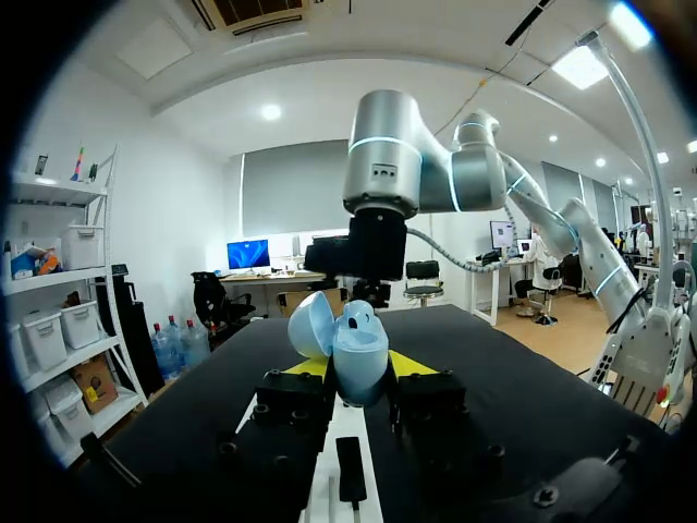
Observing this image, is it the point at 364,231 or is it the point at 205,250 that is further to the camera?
the point at 205,250

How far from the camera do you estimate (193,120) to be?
1.612 metres

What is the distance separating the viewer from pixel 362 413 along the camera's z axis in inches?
9.73

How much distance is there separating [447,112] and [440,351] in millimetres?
2667

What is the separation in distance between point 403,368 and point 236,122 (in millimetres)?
2842

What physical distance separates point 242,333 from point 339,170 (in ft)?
8.678

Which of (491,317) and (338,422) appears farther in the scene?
(491,317)

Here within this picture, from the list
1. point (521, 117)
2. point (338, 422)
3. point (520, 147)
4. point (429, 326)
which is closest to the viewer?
point (338, 422)

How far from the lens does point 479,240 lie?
2.695m

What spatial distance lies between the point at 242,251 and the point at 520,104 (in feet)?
12.144

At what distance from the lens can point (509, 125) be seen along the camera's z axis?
204.3 cm

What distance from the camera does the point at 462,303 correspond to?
8.819 ft

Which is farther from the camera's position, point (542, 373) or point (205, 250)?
point (205, 250)

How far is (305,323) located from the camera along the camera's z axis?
0.101 metres

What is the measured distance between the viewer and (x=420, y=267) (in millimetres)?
2042

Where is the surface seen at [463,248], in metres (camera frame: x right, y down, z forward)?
(1.328, -0.217, 2.717)

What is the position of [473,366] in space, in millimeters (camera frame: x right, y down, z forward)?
(193, 170, 328)

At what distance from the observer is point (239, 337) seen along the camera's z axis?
53.5cm

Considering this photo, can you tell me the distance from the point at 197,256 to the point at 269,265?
931 mm

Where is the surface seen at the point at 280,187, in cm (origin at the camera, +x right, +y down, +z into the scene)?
(-104.2, -103.1, 278.9)

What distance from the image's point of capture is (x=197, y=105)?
140.9 cm

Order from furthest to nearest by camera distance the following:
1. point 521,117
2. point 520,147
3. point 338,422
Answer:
point 520,147, point 521,117, point 338,422

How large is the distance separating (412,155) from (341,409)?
32.9 cm
